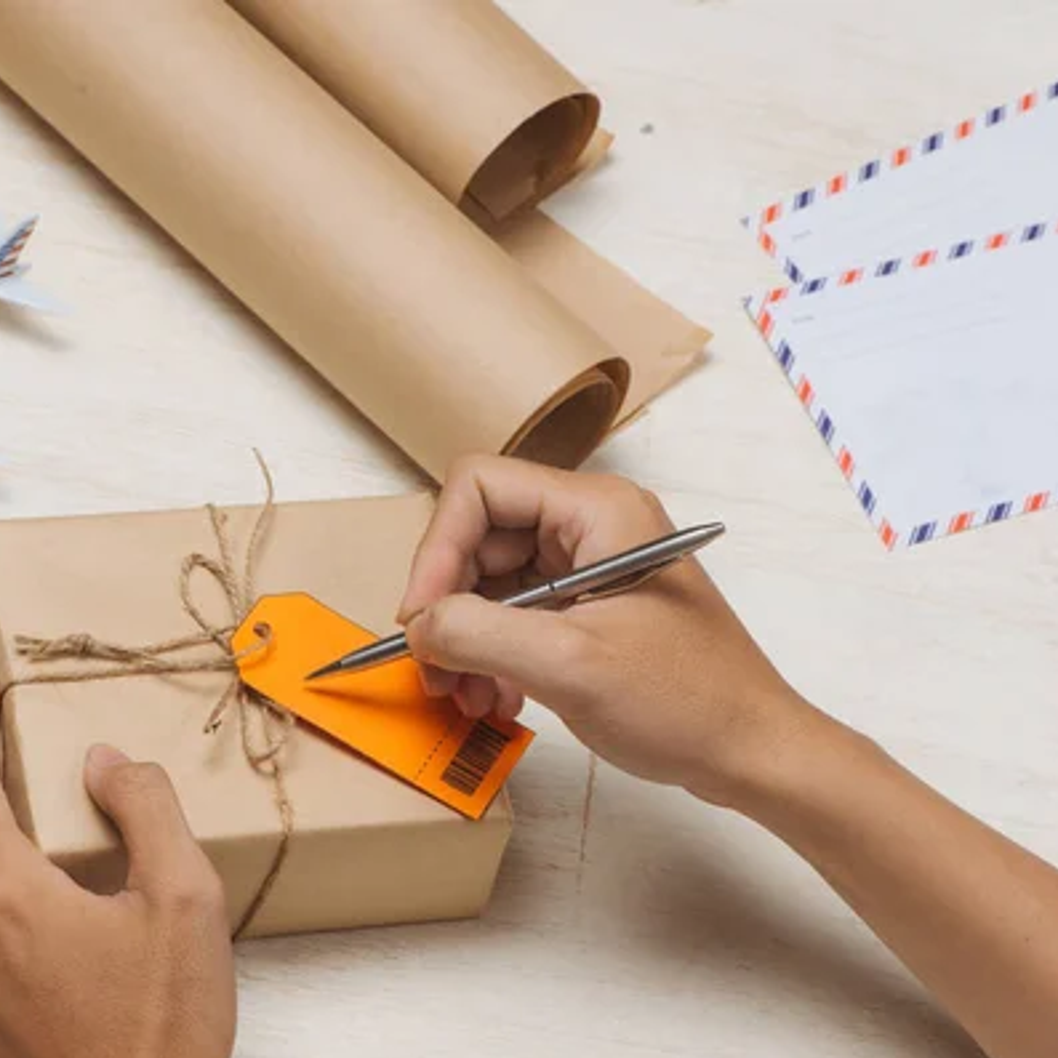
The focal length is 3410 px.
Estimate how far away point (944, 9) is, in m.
1.388
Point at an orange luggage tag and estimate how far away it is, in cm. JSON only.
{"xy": [377, 704], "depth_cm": 110.5}
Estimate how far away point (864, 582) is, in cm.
124.5
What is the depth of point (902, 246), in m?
1.315
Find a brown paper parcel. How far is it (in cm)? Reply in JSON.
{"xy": [166, 715], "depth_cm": 109.3}
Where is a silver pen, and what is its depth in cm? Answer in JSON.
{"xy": [558, 592], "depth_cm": 107.7}
